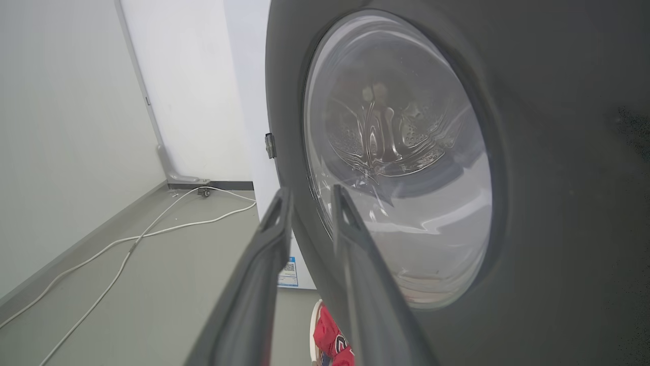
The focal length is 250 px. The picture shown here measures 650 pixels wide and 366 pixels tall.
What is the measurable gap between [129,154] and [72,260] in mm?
437

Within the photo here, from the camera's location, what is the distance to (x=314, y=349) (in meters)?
0.410

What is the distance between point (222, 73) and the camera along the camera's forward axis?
1011 mm

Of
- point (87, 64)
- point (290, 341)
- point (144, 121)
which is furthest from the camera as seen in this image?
point (144, 121)

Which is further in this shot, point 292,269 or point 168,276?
point 168,276

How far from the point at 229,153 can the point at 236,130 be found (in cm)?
13.0

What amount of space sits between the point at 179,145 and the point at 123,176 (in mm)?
270

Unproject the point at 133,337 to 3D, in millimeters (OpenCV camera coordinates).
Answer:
(-476, 407, 605)

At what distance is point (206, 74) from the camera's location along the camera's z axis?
102.1 centimetres

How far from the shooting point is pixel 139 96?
3.470 ft

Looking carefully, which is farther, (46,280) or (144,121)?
(144,121)

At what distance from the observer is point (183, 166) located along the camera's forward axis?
48.78 inches

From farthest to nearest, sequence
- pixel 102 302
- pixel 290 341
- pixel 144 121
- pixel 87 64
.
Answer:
pixel 144 121 > pixel 87 64 > pixel 102 302 > pixel 290 341

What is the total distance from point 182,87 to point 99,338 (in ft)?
3.011

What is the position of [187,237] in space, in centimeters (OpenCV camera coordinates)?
(-51.9, 23.5, 95.5)

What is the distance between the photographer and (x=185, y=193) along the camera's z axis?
1.257 m

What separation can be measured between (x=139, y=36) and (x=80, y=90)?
1.072ft

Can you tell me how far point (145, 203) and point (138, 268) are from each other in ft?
1.316

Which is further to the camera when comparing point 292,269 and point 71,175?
point 71,175

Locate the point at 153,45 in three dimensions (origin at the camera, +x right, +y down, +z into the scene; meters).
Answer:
(-0.687, -0.533, 0.989)

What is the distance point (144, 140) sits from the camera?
1101 millimetres

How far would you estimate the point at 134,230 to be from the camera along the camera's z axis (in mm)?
1002

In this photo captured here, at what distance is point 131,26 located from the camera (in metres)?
0.962
